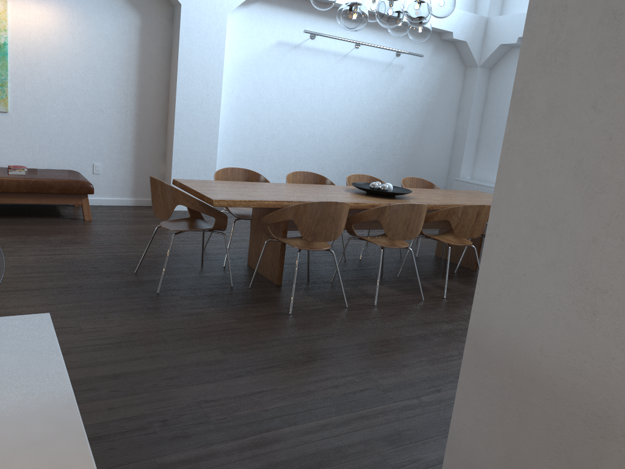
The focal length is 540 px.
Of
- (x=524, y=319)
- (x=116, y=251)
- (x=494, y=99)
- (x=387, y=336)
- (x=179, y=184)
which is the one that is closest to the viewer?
(x=524, y=319)

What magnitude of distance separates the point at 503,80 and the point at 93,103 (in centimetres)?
655

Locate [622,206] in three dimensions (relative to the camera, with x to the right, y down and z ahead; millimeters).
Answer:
(804, -72, 1406)

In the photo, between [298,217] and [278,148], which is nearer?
[298,217]

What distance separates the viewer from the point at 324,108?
8254 millimetres

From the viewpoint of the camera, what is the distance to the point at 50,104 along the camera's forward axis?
635 centimetres

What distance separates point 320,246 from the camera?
4.17 meters

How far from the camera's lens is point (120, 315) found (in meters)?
3.55

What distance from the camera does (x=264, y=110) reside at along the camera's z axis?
7.76 metres

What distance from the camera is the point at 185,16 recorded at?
6604 millimetres

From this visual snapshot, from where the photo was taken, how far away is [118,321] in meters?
3.45

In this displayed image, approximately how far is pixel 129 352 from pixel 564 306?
2357 mm

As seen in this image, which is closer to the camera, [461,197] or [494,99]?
[461,197]

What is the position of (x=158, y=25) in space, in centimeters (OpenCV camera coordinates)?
(-192, -261, 675)

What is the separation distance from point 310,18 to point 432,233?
354cm

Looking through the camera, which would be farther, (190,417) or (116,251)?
(116,251)

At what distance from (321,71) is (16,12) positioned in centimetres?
400

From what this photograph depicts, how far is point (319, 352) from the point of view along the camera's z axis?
11.0 ft

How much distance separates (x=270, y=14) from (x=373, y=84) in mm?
2037

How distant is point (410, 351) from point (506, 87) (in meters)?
7.01

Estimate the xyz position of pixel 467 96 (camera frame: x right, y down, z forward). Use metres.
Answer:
(2.72, -2.42, 9.48)

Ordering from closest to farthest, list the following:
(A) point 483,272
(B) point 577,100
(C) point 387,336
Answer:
1. (B) point 577,100
2. (A) point 483,272
3. (C) point 387,336

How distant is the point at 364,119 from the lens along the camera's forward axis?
342 inches
